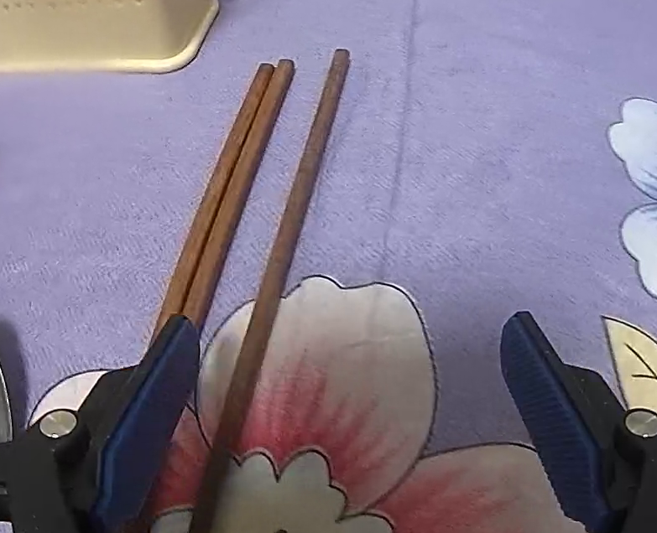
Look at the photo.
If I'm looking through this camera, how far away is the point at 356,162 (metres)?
0.180
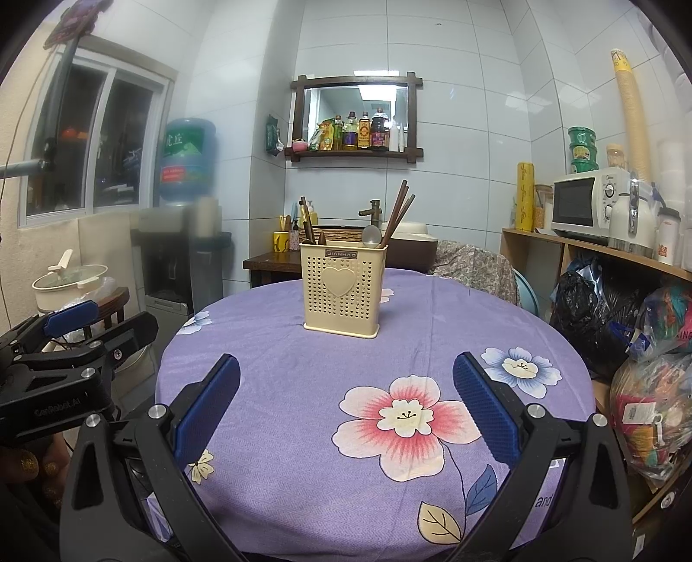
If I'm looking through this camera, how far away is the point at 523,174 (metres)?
1.041
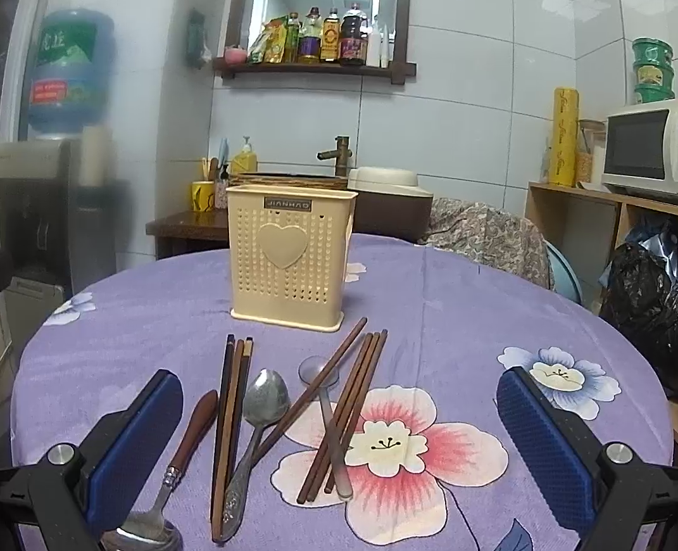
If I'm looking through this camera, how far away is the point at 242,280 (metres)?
0.442
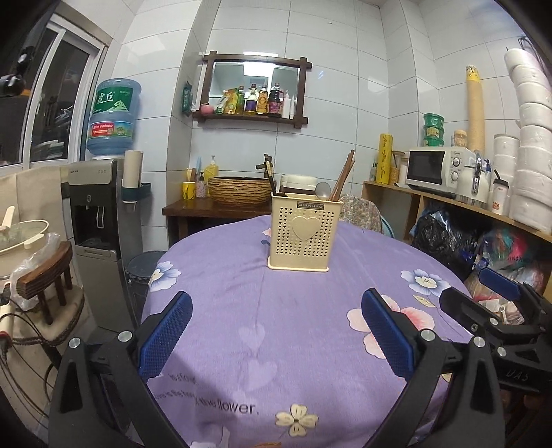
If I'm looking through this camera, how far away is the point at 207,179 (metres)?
1.288
